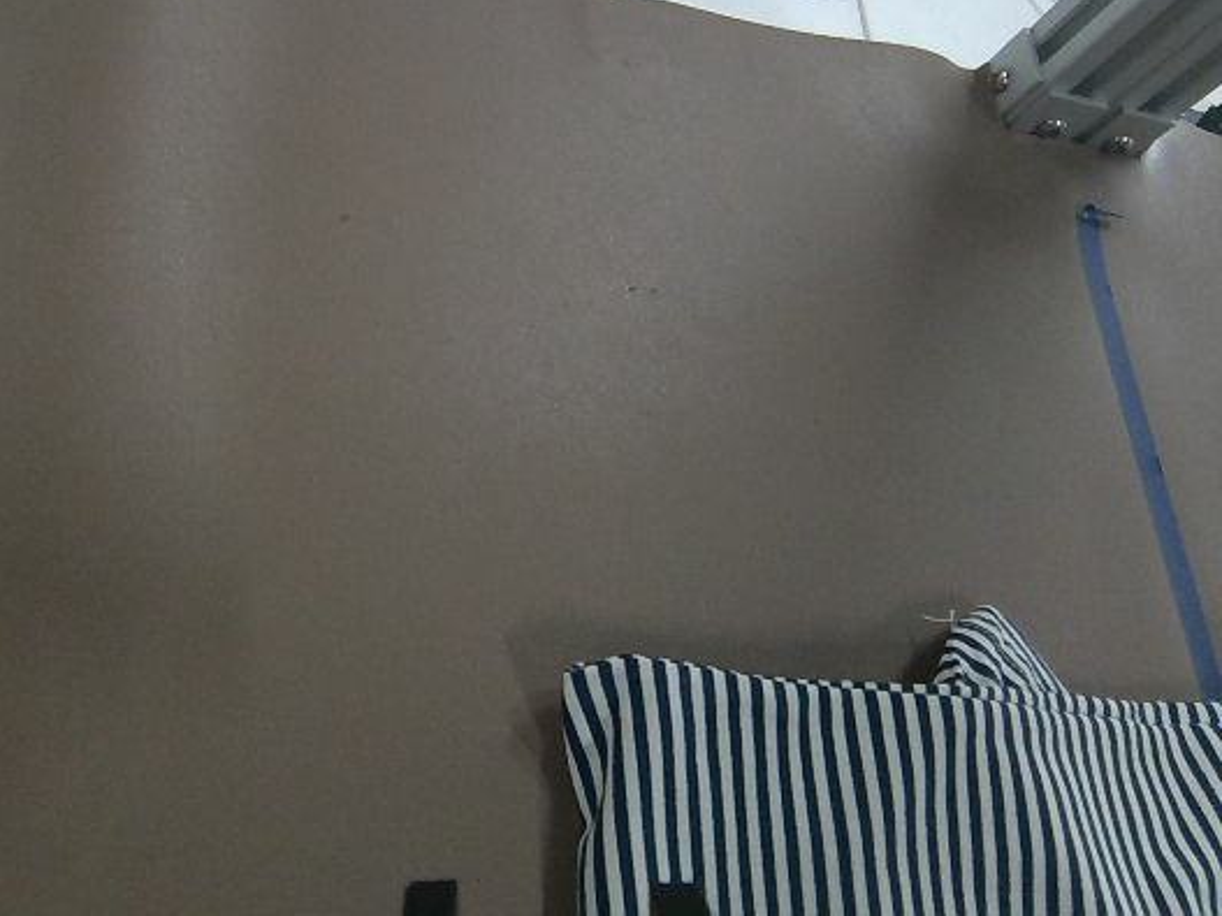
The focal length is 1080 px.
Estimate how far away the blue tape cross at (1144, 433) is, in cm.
39.1
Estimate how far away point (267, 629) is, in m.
0.26
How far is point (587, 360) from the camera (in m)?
0.32
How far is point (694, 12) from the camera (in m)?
0.40
